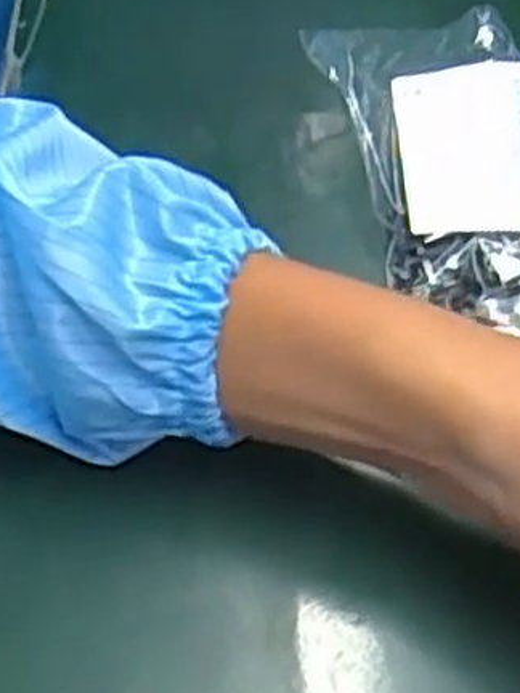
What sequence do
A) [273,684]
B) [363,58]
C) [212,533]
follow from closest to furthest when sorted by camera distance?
[273,684]
[212,533]
[363,58]

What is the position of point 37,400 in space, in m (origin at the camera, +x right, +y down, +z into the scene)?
(-0.062, 0.015, 0.315)

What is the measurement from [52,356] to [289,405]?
63 mm

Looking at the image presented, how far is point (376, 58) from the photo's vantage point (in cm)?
40.2

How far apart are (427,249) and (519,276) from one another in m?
0.032

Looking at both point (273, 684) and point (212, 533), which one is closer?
point (273, 684)

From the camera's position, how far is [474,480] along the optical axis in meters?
0.260

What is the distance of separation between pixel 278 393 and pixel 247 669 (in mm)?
77

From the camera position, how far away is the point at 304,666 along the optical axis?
0.296 metres

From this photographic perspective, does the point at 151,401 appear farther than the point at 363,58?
No

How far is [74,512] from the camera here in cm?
32.6

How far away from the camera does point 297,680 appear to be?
11.56 inches

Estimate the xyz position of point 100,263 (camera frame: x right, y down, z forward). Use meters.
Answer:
(-0.040, -0.021, 0.280)

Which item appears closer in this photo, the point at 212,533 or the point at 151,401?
the point at 151,401

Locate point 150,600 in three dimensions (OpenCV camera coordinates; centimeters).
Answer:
(-3.1, 7.2, 30.9)

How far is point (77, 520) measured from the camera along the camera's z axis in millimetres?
324

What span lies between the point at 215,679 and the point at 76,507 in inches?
2.71

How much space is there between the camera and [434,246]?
368 mm

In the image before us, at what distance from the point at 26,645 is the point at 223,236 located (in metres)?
0.122

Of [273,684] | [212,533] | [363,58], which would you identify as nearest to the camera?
[273,684]

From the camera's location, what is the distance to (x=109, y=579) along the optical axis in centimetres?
31.3

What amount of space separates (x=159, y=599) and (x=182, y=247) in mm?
99

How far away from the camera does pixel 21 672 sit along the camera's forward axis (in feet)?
0.962
